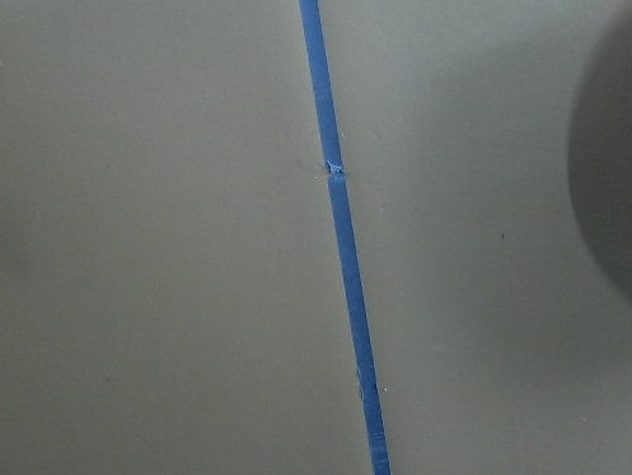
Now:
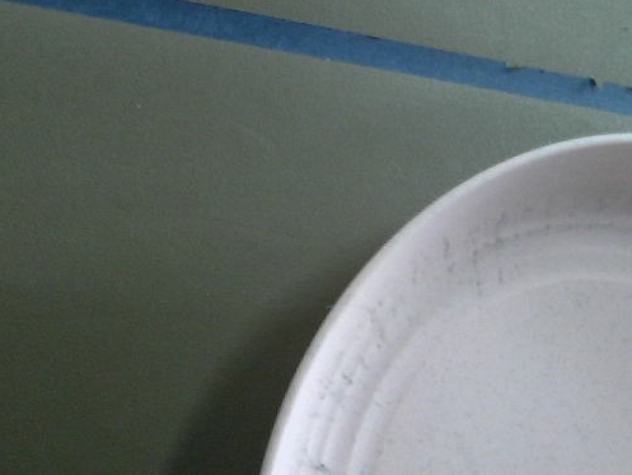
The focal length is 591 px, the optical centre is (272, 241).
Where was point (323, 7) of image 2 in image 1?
out of view
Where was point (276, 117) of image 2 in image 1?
out of view
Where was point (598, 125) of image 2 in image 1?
out of view
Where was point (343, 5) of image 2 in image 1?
out of view
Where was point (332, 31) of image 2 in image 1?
out of view
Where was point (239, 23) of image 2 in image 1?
out of view
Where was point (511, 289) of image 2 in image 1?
out of view
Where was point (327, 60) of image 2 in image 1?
out of view
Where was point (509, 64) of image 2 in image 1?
out of view
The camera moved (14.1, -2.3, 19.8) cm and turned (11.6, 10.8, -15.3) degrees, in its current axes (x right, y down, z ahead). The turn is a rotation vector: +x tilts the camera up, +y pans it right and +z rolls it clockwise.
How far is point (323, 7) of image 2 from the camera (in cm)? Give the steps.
Match in image 1: out of view, so can't triangulate
Depth ≈ 18.1 cm
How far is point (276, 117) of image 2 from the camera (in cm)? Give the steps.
Match in image 1: out of view, so can't triangulate
Depth ≈ 17.6 cm
